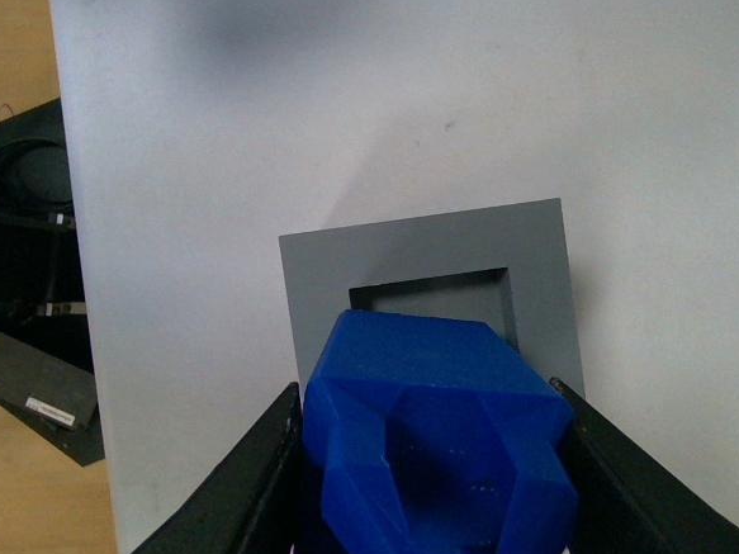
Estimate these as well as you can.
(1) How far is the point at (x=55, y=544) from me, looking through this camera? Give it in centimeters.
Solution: Depth: 104.7 cm.
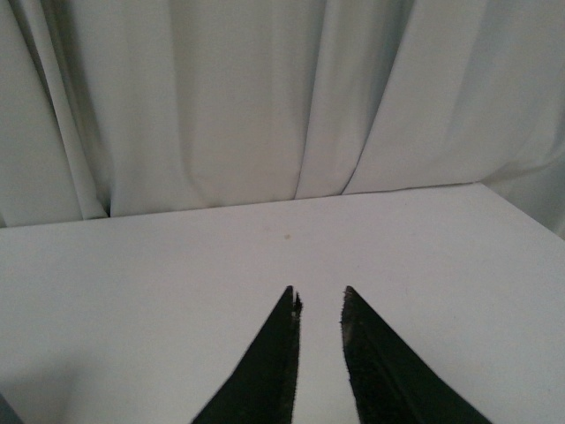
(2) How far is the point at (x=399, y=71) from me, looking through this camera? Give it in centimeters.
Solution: Depth: 43.7 cm.
